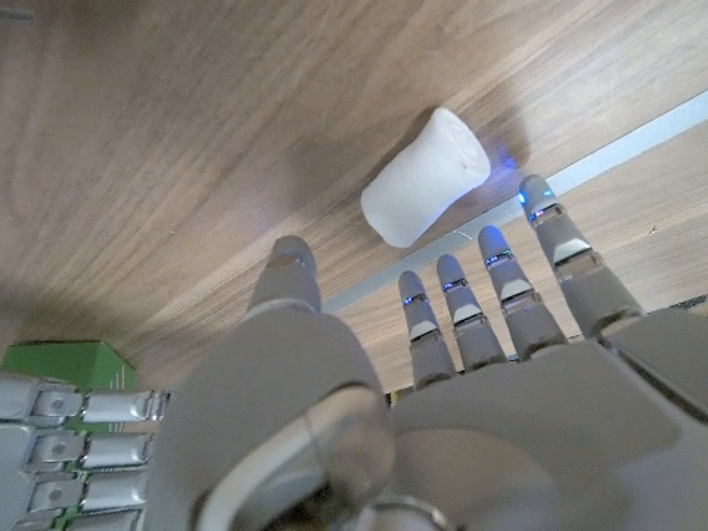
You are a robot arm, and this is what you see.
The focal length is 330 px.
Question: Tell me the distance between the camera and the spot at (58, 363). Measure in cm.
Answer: I'd say 30.0 centimetres.

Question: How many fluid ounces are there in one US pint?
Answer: 16 US fluid ounces

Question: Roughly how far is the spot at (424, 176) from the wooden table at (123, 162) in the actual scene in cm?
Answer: It comes to 13.3 centimetres.

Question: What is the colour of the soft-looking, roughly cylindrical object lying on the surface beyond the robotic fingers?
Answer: White

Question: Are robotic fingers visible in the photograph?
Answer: Yes, several robotic fingers are visible in the photograph.

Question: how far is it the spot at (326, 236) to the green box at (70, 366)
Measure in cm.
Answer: Best guess: 24.8 centimetres.

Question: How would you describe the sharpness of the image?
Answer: The image is somewhat soft and grainy, although the main objects remain recognisable.

